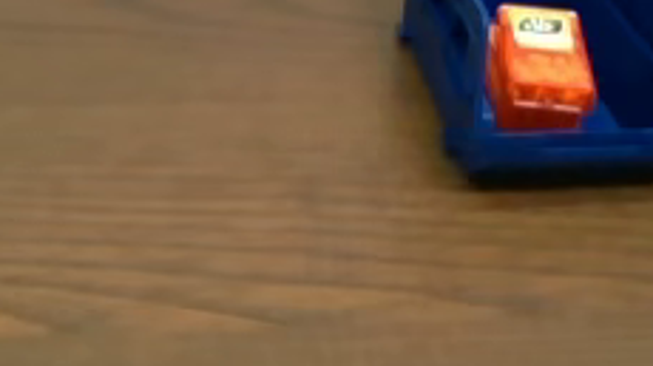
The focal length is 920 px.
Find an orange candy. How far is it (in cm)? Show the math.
Location: (543, 83)
Edge pixels: (489, 66), (589, 66)
Apparent size = 589 - 489 = 100 px
True size ≈ 4.1 cm
Distance = focal length * true size / apparent size = 920 * 4.1 / 100 = 37.7 cm
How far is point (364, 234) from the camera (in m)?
0.36
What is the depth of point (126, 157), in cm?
40.0
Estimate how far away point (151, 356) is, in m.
0.31
